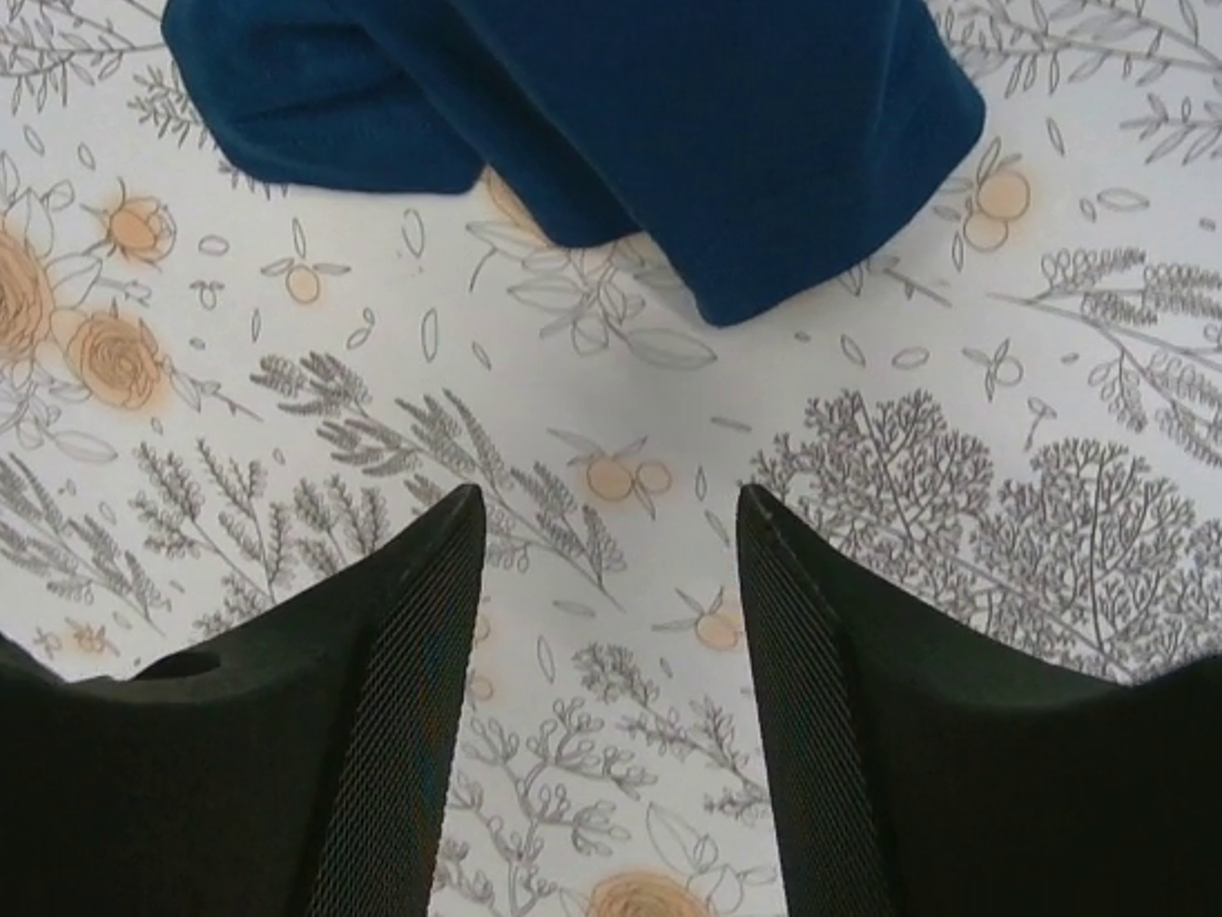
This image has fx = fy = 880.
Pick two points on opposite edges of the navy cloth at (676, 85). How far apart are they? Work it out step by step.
Actual size: about 15.2 cm
Opposite edges: (188, 85), (971, 85)
Size in the image = 971 - 188 = 783 px
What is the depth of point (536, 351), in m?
0.21
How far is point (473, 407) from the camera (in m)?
0.22
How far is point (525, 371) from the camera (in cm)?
20.9
